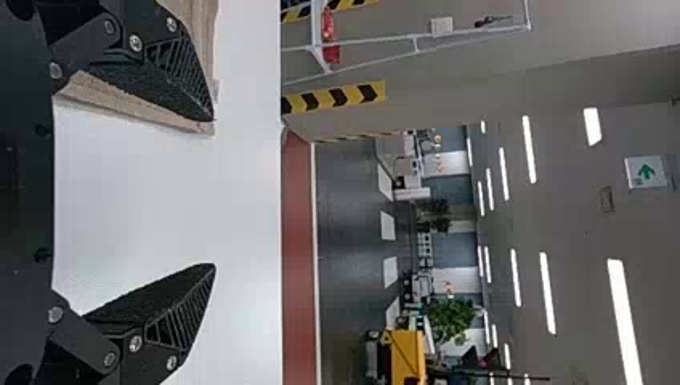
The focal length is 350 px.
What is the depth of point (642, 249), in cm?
289.2
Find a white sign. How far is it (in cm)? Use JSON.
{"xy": [645, 172], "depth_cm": 248.2}
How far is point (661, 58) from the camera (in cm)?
184.3
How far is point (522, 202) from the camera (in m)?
6.865
